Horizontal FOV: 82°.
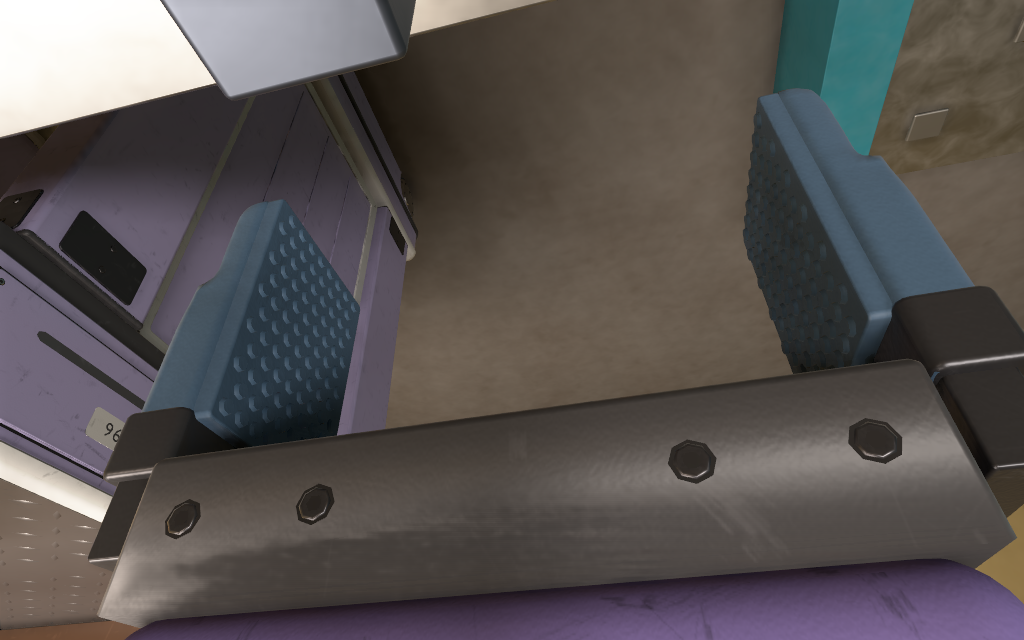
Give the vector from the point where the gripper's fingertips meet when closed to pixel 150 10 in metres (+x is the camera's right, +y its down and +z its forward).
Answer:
(-0.160, -0.113, 0.125)

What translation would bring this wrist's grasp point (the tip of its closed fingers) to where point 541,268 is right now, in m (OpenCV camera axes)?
(0.079, -0.121, 1.494)

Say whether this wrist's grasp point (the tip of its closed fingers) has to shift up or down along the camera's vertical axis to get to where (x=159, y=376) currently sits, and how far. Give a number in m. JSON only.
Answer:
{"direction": "down", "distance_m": 0.032}

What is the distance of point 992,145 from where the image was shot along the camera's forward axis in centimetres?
114.5

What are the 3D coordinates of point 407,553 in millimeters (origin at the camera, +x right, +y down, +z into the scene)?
(-11, 25, 63)

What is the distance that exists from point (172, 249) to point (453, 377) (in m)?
1.51

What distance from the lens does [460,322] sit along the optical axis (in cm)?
180.5

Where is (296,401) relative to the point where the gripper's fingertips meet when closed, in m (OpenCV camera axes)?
(-0.045, 0.038, -0.014)

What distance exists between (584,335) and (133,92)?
64.90 inches

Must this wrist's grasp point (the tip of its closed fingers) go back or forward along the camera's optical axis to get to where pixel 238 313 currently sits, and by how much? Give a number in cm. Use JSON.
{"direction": "back", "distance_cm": 2.6}

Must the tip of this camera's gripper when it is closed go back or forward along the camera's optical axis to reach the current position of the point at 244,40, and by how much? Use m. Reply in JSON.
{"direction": "forward", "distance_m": 0.037}

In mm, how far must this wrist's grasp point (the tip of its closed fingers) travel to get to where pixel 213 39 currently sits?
111

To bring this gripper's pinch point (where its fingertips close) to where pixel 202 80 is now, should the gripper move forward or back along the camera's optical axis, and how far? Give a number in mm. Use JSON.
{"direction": "forward", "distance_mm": 151}

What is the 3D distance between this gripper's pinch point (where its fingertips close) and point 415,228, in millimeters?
1225

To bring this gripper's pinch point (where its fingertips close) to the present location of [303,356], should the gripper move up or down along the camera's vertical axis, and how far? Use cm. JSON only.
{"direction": "down", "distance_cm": 3.0}

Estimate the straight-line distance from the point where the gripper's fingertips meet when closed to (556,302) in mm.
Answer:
1616

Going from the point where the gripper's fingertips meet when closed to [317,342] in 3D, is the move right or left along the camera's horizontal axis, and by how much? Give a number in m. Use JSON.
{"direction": "left", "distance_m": 0.045}

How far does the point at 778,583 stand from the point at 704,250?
5.316ft

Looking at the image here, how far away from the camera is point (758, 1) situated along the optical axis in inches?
42.39

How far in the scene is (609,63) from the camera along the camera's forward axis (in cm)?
116.4
